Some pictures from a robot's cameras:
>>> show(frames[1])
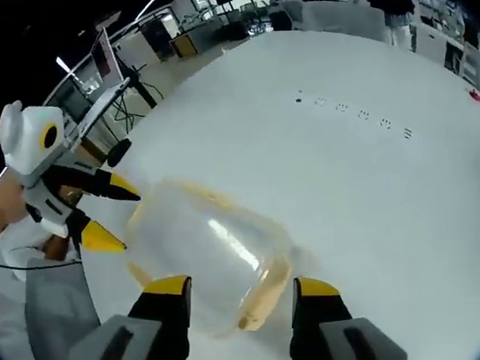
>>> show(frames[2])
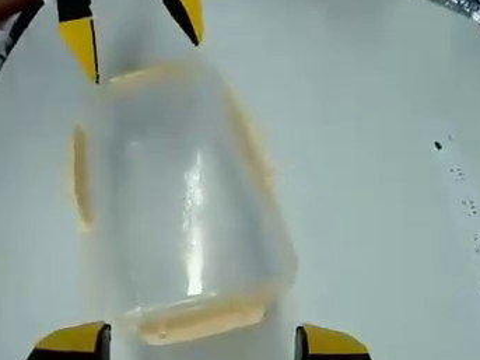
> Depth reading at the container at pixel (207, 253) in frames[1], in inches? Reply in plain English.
Maybe 8.7 inches.
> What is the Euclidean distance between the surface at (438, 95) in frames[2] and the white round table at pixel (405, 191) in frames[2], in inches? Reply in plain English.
roughly 8.1 inches
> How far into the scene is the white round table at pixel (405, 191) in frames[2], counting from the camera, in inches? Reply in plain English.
That's 10.3 inches.
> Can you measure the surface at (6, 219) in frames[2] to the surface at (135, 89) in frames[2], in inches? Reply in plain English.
~7.6 inches
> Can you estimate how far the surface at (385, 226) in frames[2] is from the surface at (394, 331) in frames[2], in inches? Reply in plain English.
That's roughly 3.7 inches.
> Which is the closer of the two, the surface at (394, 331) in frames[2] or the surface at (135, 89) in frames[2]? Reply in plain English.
The nearer one is the surface at (394, 331) in frames[2].
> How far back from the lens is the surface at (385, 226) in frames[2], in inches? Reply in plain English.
Looks like 9.5 inches.
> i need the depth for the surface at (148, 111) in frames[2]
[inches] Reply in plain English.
It's about 11.2 inches away.
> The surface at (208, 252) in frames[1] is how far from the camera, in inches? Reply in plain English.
Looks like 8.7 inches.
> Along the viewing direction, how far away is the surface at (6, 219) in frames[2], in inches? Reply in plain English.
It's about 8.3 inches away.
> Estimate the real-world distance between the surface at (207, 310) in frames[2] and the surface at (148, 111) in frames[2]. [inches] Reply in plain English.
approx 7.8 inches
